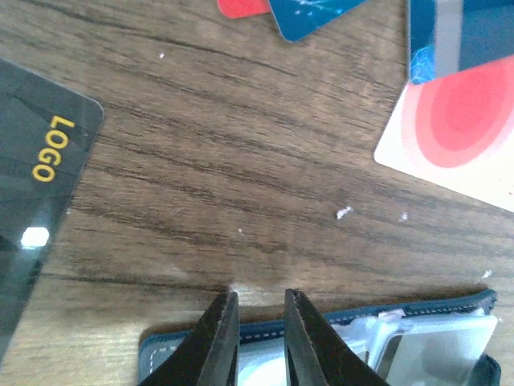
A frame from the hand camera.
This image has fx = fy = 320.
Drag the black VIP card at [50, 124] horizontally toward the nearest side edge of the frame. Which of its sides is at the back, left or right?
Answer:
right
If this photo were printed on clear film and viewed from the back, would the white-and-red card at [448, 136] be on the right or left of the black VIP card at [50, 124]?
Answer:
left
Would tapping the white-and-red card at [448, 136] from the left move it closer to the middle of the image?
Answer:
no
